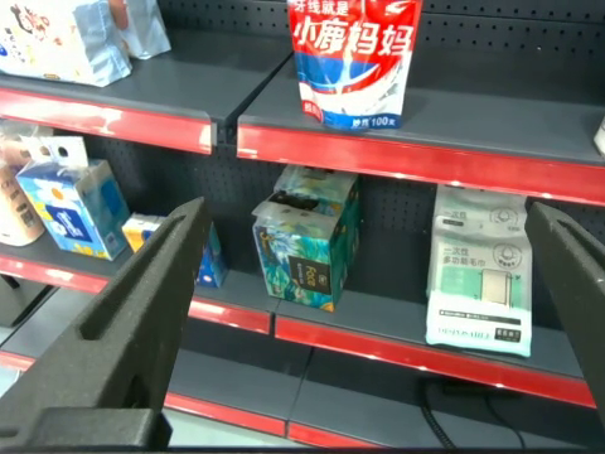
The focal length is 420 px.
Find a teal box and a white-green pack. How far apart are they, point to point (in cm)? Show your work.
Teal box: pixel (72, 193), depth ~ 69.5 cm
White-green pack: pixel (479, 279), depth ~ 69.5 cm
Gap across the image ~ 70.0 cm
Depth gap = 69.5 - 69.5 = 0.0 cm
Total distance = sqrt(gap across the image**2 + depth gap**2) = sqrt(70.0**2 + 0.0**2) = 70.0 cm
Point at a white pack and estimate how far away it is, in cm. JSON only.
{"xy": [143, 25], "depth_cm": 58.1}
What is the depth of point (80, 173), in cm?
70.6
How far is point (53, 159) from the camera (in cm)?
72.5
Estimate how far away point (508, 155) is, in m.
0.436
